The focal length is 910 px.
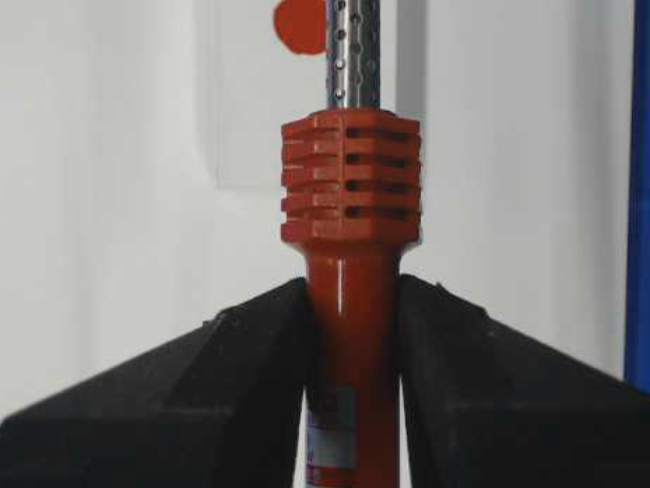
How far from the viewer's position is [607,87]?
295 mm

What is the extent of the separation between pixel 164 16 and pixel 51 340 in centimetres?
10.8

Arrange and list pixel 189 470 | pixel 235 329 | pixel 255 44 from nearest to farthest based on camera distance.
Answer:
1. pixel 189 470
2. pixel 235 329
3. pixel 255 44

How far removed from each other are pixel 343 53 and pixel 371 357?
52 mm

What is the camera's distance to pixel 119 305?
29.3cm

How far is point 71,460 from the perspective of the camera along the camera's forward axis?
77 mm

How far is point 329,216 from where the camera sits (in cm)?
15.0

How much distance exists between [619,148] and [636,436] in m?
0.236

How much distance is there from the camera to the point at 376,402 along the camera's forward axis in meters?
0.150

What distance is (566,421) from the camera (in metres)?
0.081

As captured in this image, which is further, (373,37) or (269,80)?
(269,80)

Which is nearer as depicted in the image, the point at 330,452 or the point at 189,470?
the point at 189,470

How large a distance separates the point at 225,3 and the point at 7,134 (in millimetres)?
78

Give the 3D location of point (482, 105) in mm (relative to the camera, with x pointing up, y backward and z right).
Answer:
(44, -291, 51)

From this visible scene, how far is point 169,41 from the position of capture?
27.9 cm

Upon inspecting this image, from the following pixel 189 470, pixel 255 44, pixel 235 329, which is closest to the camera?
pixel 189 470

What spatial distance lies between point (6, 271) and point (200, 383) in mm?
214

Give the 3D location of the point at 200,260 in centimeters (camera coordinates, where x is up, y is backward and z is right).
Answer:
(-0.5, -29.2, -4.0)

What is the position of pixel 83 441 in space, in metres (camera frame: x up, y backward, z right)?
(-0.017, -0.079, -0.021)

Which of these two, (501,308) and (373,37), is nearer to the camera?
(373,37)

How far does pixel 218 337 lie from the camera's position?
0.113 m

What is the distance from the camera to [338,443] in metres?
0.150

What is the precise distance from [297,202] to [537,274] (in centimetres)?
16.6
